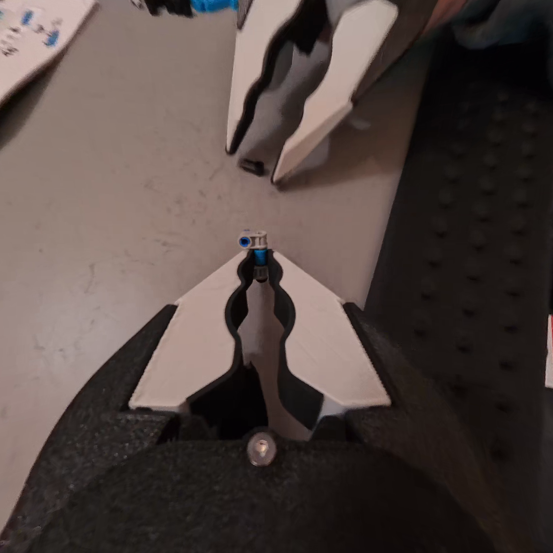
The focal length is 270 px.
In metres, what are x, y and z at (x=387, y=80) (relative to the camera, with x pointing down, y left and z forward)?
(-0.171, -0.095, 0.236)

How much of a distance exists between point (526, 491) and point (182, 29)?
0.398 m

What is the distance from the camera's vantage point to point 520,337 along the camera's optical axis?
0.500ft

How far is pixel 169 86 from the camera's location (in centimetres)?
21.6

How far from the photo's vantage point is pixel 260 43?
149mm

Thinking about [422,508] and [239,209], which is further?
[239,209]

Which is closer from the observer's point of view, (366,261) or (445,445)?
(445,445)

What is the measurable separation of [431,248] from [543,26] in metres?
0.183

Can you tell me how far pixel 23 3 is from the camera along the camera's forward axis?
0.753 feet

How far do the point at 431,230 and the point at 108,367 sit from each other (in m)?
0.181

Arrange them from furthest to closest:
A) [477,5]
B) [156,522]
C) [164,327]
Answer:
[477,5] > [164,327] > [156,522]

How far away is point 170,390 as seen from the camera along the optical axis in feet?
0.213

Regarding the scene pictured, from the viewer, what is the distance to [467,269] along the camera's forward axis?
16.3cm

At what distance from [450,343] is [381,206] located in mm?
101

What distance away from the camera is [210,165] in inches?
7.70

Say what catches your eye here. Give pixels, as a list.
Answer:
- small assembly (255, 248)

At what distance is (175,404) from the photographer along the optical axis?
0.204 ft

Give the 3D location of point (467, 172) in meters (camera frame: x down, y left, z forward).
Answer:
(-0.071, -0.128, 0.186)
